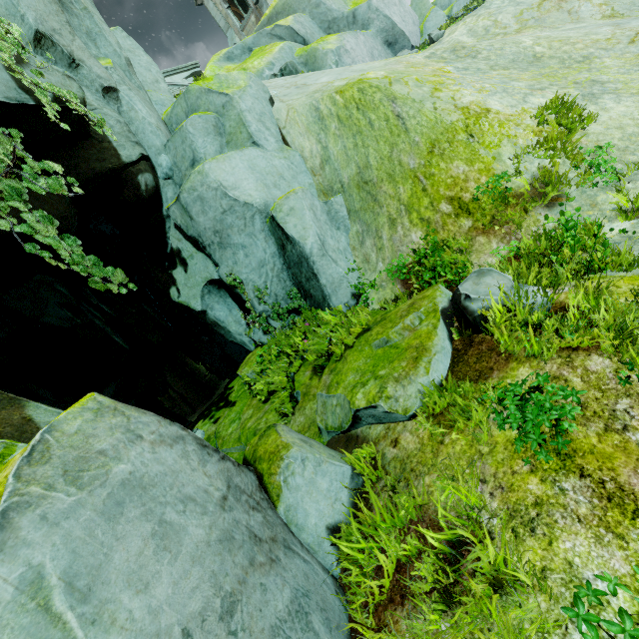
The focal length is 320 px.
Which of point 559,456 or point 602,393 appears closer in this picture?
point 559,456

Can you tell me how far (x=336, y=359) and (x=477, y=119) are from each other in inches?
218

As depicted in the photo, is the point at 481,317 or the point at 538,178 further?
the point at 538,178

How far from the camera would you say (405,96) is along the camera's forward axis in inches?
270

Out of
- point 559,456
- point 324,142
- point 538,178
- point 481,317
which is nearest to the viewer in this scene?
point 559,456

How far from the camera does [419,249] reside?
6.32m

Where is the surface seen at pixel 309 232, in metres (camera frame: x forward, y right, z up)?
(6.83, -0.22, 1.87)

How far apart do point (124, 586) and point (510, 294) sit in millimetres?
3921

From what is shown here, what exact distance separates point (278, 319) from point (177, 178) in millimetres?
4271

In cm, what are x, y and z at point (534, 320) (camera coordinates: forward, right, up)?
(332, 223, -2)

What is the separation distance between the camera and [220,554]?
5.86 ft

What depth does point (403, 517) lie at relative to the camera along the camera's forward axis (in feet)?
8.73

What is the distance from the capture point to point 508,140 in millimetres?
6078

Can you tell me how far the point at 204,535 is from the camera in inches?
69.9

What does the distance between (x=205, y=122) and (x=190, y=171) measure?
1137 mm

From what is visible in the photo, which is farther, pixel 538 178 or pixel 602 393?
pixel 538 178

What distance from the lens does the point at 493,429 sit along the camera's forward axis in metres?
2.83

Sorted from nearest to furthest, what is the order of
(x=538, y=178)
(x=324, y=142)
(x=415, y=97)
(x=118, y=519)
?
(x=118, y=519) → (x=538, y=178) → (x=415, y=97) → (x=324, y=142)

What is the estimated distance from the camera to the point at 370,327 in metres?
5.12

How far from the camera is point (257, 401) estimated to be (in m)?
8.10

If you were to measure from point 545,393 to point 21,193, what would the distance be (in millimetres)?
5790

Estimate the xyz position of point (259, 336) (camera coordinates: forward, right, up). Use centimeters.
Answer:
(898, -170, -49)

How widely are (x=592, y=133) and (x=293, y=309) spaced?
6918mm
